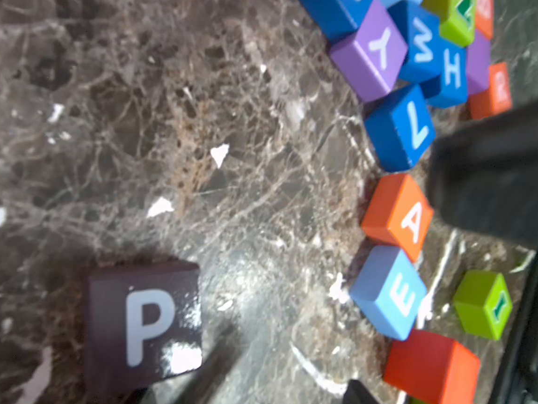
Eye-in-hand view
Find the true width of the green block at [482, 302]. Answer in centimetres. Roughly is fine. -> Somewhere near 3 centimetres.
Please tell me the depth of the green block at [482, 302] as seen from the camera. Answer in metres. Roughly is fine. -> It's roughly 0.19 metres from the lens.
